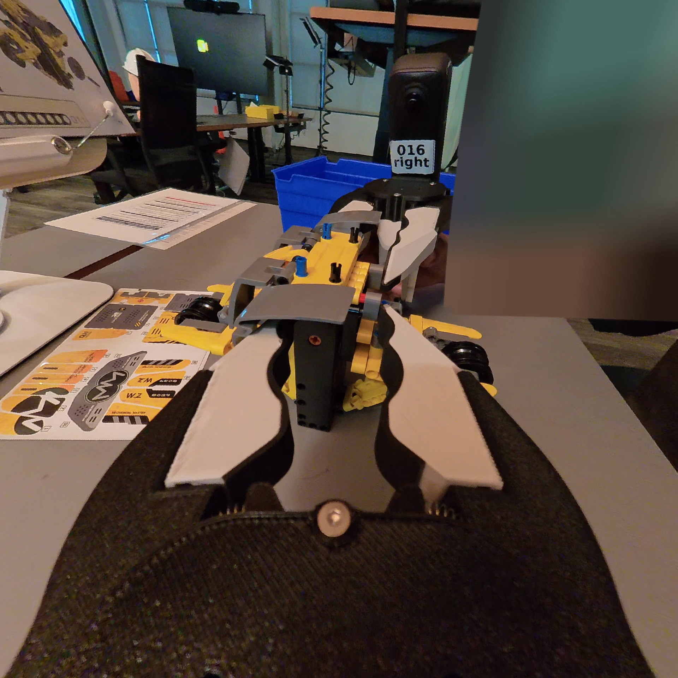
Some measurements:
which farther the spot at pixel (364, 351) vs the spot at pixel (268, 141) = spot at pixel (268, 141)
the spot at pixel (171, 11) depth (cm) = 428
larger camera distance the spot at pixel (99, 411) or the spot at pixel (421, 191) = spot at pixel (421, 191)
camera depth of the spot at pixel (177, 55) (cm) = 457
